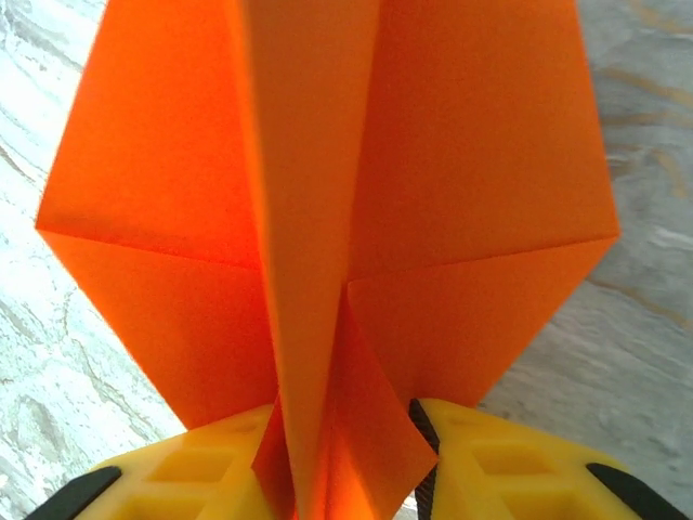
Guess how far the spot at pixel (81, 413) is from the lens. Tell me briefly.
Estimated at 15.1 centimetres.
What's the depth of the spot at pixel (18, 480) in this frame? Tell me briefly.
About 18.5 centimetres from the camera.
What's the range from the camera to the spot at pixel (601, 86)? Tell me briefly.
The spot at pixel (601, 86) sits about 6.6 centimetres away.
